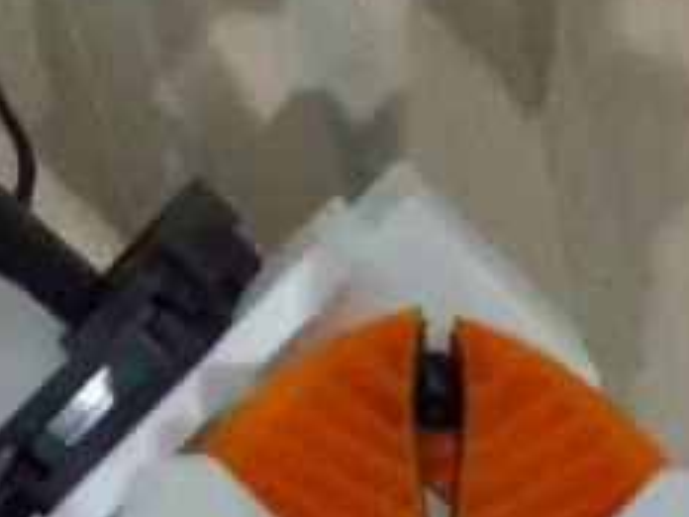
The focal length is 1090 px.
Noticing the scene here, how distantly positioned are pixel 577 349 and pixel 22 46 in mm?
229

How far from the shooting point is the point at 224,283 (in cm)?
19.4

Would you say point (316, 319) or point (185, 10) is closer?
point (316, 319)

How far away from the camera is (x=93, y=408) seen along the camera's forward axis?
7.14 inches

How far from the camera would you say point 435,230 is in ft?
0.620

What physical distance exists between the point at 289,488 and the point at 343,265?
56 millimetres

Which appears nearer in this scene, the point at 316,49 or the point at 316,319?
the point at 316,319

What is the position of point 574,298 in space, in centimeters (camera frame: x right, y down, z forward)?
(8.0, 1.4, 37.3)

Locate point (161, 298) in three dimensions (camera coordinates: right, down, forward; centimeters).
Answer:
(-3.0, 0.7, 18.3)

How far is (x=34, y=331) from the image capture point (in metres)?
0.181

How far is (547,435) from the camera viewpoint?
5.68 inches

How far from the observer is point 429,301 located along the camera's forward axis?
0.189 metres

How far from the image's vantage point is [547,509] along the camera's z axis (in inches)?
5.13

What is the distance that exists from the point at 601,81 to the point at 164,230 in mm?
202

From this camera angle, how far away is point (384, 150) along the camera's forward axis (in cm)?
36.4

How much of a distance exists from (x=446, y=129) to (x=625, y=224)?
68 mm

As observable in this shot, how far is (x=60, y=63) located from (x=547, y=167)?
6.40 inches

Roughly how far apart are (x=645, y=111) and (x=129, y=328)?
0.742ft

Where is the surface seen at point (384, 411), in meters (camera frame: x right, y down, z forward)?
(0.006, 0.022, 0.152)

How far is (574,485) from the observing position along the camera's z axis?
13.4cm
